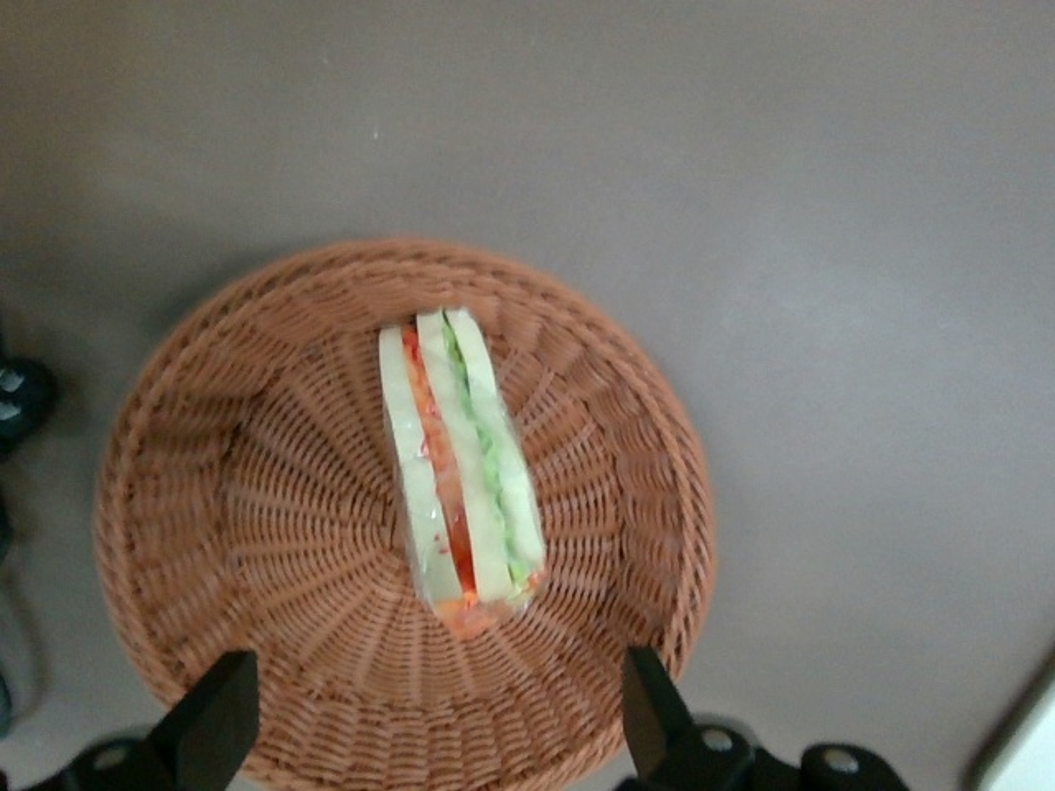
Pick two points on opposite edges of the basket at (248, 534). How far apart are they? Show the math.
Physical size ≈ 29.0 cm
Edge pixels: (96, 515), (711, 515)
Apparent size = 711 - 96 = 615 px
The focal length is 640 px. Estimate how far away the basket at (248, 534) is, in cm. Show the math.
Depth = focal length × physical size / apparent size = 640 × 29.0 / 615 = 30.2 cm
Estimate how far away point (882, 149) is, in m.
0.332
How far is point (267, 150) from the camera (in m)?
0.325
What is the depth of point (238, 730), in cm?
13.2
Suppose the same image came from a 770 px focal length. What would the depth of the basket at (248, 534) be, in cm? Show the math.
Depth = focal length × physical size / apparent size = 770 × 29.0 / 615 = 36.3 cm
